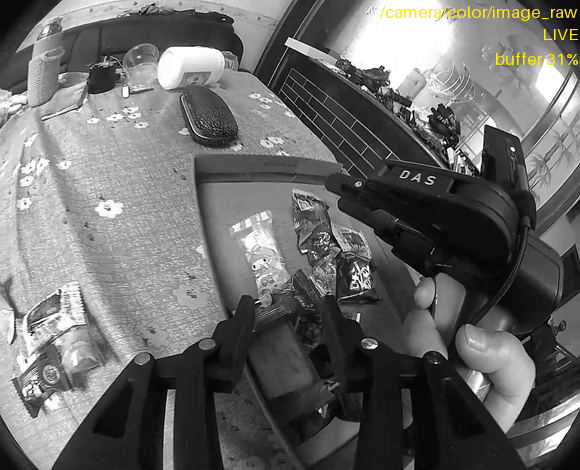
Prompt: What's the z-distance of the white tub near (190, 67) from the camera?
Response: approx. 26.1 centimetres

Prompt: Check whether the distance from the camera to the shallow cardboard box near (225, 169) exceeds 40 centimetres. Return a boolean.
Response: false

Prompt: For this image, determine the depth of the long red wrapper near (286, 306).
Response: approx. 14.0 centimetres

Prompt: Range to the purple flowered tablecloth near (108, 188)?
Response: approx. 15.9 centimetres

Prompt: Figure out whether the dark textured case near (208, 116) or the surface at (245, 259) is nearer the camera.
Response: the surface at (245, 259)

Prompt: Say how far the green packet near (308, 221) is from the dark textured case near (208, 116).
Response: approx. 18.5 centimetres

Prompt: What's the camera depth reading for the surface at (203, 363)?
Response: approx. 6.7 centimetres

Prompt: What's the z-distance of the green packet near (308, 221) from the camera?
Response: approx. 22.3 centimetres

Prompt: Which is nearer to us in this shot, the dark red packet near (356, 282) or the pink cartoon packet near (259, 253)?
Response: the pink cartoon packet

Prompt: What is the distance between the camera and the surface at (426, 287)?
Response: approx. 10.6 centimetres

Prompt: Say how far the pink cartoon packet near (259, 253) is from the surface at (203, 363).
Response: approx. 11.6 centimetres

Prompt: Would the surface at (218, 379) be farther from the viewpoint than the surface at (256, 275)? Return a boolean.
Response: false

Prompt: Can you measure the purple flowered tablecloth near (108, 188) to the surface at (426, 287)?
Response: approx. 26.8 centimetres

